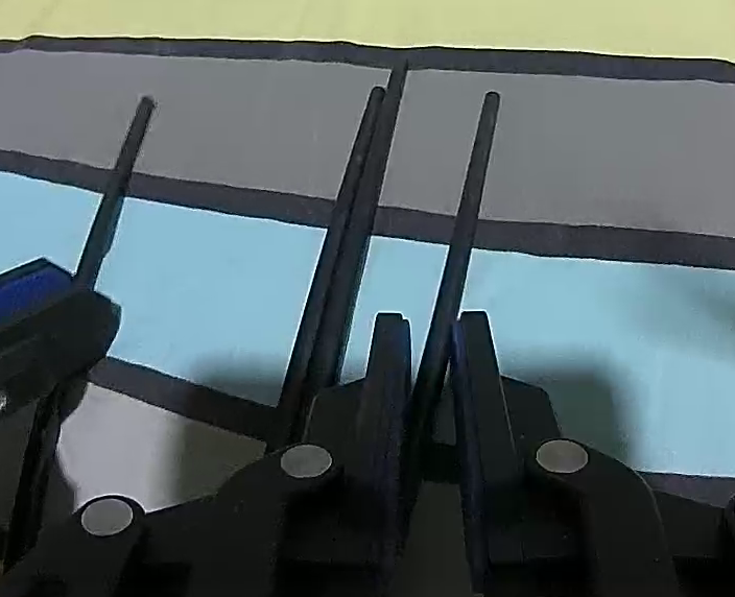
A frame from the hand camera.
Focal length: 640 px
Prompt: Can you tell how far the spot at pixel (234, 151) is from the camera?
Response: 16.4 cm.

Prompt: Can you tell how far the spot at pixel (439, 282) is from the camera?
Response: 13.6 cm.

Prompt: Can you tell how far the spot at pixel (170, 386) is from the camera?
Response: 13.9 cm.

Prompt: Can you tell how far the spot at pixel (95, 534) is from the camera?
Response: 7.1 cm.

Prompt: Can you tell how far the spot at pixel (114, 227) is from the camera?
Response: 16.2 cm.

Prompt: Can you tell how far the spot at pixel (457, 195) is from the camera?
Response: 14.4 cm.

